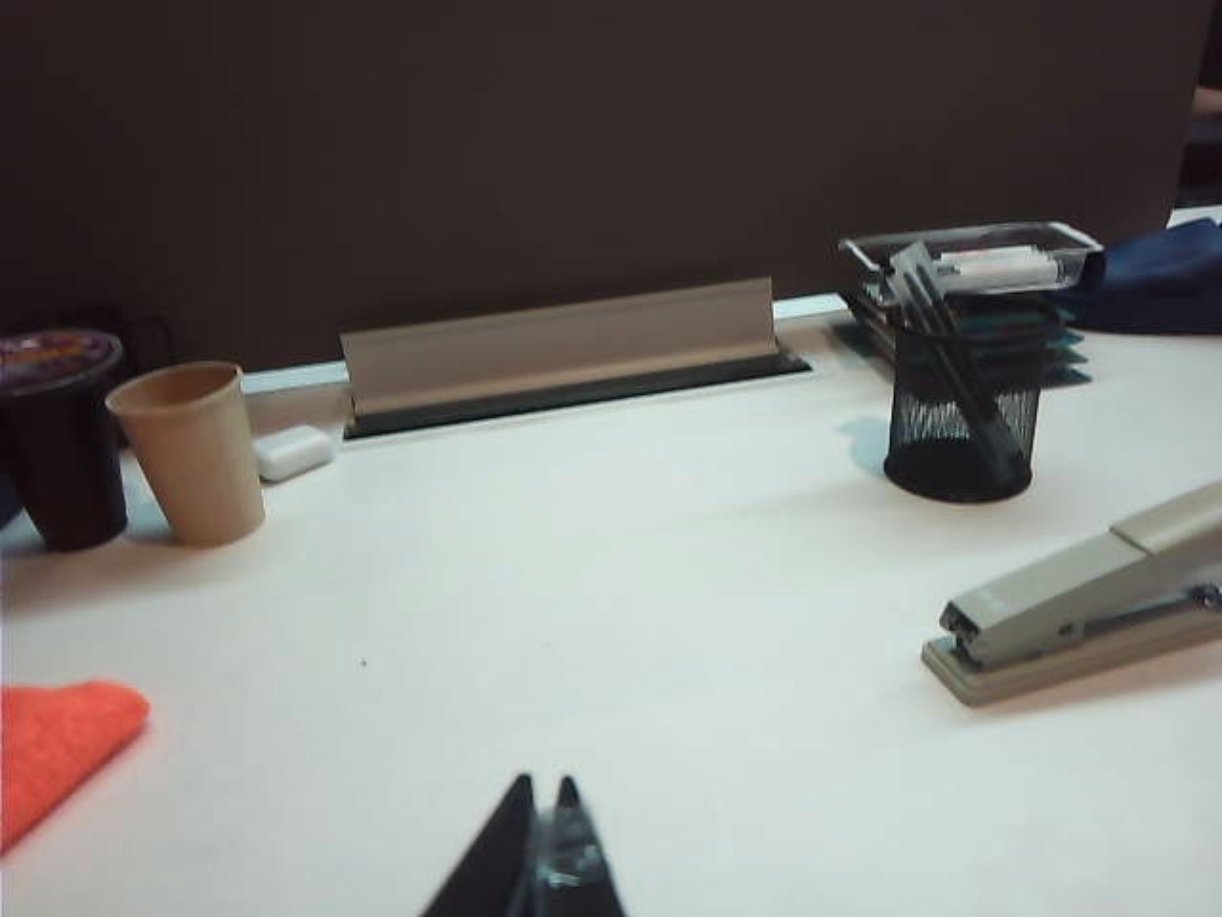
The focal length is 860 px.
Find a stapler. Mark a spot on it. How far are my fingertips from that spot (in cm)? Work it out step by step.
Where the fingertips would meet: pixel (542, 808), depth ≈ 9.5 cm
Stapler: pixel (1127, 597), depth ≈ 35.8 cm
Ahead = object depth − fingertip depth = 35.8 − 9.5 = 26.3 cm
Right of the fingertips ≈ 21.5 cm
Down from the fingertips ≈ 1.8 cm
Distance = √(ahead² + right² + down²) = √(26.3² + 21.5² + 1.8²) = 34.0 cm
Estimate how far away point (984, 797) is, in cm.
31.1
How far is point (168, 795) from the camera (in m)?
0.345
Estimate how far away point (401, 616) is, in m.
0.441
